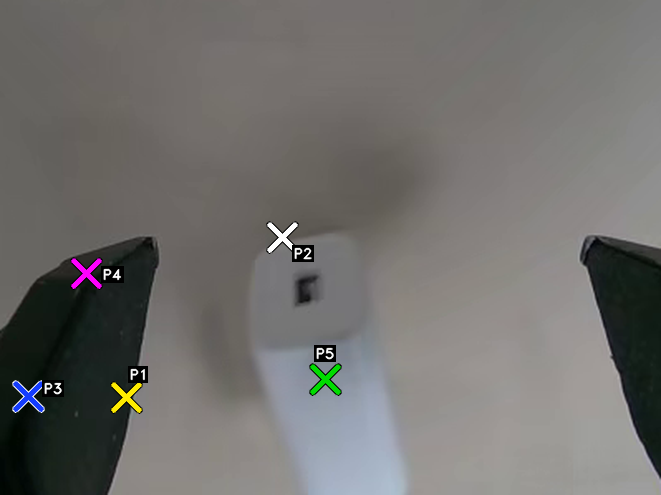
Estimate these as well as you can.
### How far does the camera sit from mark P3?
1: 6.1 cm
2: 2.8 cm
1

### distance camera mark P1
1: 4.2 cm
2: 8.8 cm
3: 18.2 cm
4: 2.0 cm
2

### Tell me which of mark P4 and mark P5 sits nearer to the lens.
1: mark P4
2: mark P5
1

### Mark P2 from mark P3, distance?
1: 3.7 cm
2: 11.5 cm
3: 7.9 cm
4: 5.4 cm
3

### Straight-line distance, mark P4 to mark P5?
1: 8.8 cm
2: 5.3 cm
2

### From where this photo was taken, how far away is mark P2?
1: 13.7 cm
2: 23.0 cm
1

